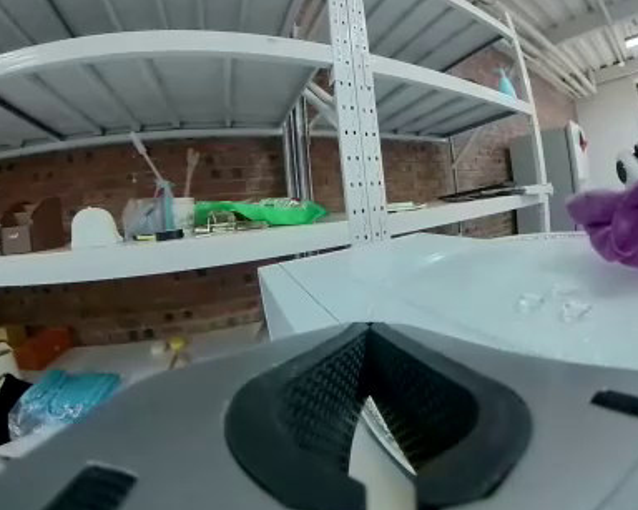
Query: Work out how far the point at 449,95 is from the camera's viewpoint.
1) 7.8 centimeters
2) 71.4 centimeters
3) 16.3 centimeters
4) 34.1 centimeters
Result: 2
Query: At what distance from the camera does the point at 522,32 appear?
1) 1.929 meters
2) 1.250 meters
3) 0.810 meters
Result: 2
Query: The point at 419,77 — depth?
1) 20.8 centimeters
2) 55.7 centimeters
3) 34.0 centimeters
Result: 2
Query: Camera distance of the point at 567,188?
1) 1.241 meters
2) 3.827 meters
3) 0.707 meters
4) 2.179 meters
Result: 1
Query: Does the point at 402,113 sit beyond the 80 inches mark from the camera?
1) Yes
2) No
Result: 2
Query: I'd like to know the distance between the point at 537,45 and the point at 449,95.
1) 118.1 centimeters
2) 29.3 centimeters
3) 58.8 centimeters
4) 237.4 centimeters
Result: 4
